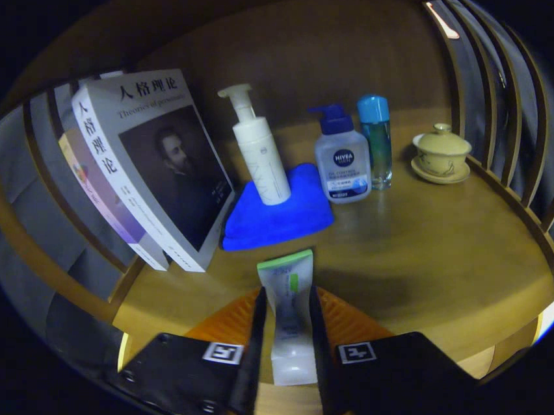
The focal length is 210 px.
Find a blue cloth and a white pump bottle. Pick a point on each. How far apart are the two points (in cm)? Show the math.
Blue cloth: at (262, 225), depth: about 23.7 cm
White pump bottle: at (253, 134), depth: about 22.9 cm
Offset across the image: about 12.0 cm
Depth offset = 23.7 - 22.9 = 0.8 cm
Total distance = sqrt(offset across the image^2 + depth offset^2) = sqrt(12.0^2 + 0.8^2) = 12.0 cm
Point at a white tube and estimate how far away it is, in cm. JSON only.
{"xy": [285, 273], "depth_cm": 18.6}
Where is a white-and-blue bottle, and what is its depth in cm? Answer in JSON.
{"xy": [342, 156], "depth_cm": 21.6}
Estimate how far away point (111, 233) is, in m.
0.22
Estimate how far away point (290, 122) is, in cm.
30.7
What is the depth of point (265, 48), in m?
0.23
